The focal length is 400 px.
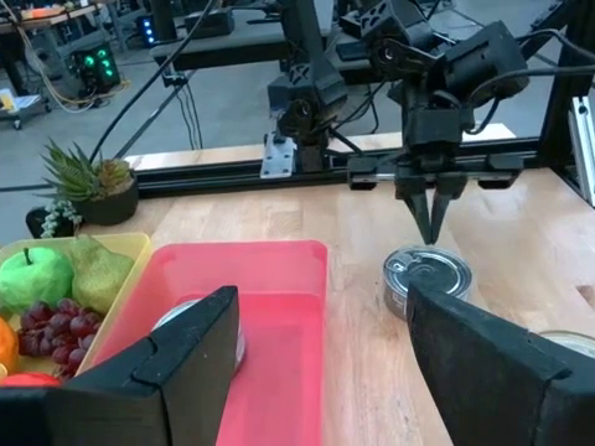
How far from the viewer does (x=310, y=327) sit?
405 millimetres

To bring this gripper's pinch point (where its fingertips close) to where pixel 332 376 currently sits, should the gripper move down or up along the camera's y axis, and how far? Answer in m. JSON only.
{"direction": "down", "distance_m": 0.117}

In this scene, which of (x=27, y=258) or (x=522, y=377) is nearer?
(x=522, y=377)

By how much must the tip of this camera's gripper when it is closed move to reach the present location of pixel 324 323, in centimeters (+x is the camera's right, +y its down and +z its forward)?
(2.0, 8.0, 28.7)

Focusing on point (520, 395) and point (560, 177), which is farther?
point (560, 177)

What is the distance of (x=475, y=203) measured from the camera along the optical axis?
55.4 cm

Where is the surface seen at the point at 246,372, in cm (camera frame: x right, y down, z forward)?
(-4.8, 13.9, 36.8)

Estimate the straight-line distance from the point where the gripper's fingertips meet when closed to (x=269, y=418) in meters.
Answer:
0.263

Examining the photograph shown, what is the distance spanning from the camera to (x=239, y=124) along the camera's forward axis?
118.35 inches

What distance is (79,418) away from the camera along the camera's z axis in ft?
0.125

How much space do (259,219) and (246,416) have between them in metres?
0.295

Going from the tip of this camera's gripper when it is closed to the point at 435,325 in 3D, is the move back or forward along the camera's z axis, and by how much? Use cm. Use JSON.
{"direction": "back", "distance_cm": 2.0}

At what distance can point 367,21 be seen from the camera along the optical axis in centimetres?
45.1

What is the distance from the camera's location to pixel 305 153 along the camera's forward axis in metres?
0.627

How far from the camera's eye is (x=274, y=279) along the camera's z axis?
0.442 metres

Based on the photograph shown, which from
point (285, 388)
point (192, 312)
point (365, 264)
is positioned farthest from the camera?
point (365, 264)

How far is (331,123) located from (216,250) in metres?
0.278

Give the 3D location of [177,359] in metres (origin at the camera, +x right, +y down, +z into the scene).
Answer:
(-0.019, 0.022, 0.064)

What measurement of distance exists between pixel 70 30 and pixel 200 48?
4359mm

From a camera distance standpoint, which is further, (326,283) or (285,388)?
(326,283)

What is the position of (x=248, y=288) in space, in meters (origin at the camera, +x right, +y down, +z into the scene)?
(-0.056, 0.074, 0.455)

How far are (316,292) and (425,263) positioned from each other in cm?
11.8

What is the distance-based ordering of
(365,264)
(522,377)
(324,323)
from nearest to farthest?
1. (522,377)
2. (324,323)
3. (365,264)

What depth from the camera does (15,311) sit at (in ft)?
1.362

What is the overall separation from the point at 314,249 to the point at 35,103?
14.486ft

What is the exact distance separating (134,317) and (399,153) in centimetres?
33.8

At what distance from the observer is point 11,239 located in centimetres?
218.4
